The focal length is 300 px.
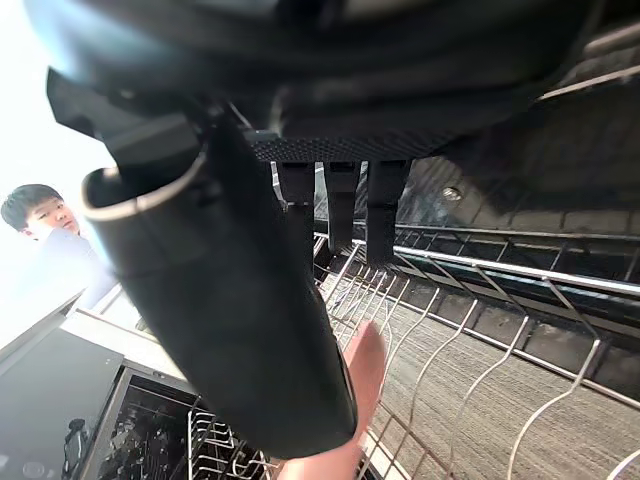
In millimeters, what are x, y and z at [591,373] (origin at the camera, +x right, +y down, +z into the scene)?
(151, 72, 166)

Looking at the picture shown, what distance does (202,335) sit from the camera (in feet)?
0.170

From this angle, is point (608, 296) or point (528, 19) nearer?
point (528, 19)

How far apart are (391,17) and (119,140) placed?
43mm

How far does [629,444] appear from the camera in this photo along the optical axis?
0.141 meters

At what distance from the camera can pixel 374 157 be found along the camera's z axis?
8.9cm

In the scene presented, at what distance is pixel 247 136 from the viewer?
7.1 cm

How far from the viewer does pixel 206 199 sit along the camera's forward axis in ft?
0.145

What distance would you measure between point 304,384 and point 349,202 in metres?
0.111

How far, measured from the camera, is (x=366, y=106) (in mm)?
53

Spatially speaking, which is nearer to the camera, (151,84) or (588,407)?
(151,84)

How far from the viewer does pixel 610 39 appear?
126mm

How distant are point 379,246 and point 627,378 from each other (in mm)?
147

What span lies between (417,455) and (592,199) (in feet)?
0.668

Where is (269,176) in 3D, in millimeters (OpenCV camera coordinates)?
(-11, -14, 60)

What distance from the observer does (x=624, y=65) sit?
0.448 feet

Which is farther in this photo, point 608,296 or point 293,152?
point 608,296
